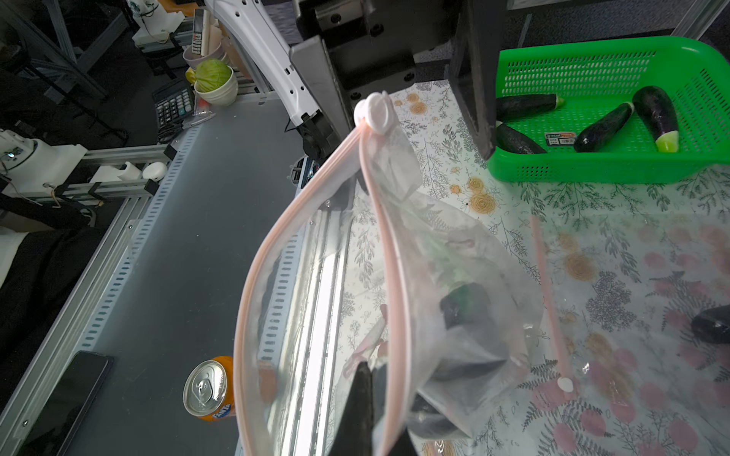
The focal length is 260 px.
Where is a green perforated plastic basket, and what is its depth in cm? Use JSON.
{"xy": [597, 73], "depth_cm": 49.8}
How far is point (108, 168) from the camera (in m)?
0.684
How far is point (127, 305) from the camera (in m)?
0.499
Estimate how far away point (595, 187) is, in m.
0.452
